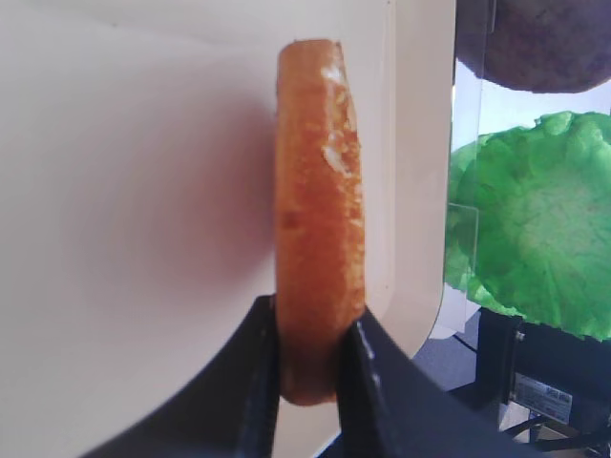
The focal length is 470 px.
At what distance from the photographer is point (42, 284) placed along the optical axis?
12.1cm

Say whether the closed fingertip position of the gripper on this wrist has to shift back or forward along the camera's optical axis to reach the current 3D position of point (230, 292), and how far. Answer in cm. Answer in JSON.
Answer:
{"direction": "forward", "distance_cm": 4.7}

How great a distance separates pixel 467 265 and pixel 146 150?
0.215 meters

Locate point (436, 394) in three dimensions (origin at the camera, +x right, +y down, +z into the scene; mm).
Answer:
(20, 29, 74)

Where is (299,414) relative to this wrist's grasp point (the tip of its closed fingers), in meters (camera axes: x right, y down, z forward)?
(-0.004, 0.063, 0.086)

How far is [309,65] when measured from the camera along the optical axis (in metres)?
0.098

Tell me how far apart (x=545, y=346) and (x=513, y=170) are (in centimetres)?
26.0

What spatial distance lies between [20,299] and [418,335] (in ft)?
0.638

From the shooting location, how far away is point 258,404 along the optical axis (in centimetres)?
7.4

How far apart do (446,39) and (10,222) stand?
176 mm

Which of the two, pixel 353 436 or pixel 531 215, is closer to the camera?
pixel 353 436

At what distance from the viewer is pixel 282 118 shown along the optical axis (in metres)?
0.095

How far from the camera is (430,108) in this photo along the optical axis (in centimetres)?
21.7

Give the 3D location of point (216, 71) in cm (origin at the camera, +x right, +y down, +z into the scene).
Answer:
(-2.7, -4.1, 14.2)

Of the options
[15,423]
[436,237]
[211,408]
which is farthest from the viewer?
[436,237]

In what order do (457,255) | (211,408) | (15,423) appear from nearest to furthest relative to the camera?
(211,408), (15,423), (457,255)

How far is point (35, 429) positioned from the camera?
128mm

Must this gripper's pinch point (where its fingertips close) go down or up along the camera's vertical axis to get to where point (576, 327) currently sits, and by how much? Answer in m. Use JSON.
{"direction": "down", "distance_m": 0.037}

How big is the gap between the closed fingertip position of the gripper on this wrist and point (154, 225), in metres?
0.055

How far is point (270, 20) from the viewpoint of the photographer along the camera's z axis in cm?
15.2

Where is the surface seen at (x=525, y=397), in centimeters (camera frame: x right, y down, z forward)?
(21.3, 18.4, 45.9)

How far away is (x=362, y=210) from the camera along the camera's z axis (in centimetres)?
8.9

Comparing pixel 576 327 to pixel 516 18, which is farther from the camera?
pixel 576 327

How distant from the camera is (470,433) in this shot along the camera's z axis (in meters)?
0.062

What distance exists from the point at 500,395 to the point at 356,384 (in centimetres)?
44.4

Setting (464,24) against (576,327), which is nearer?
(464,24)

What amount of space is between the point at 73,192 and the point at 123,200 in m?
0.013
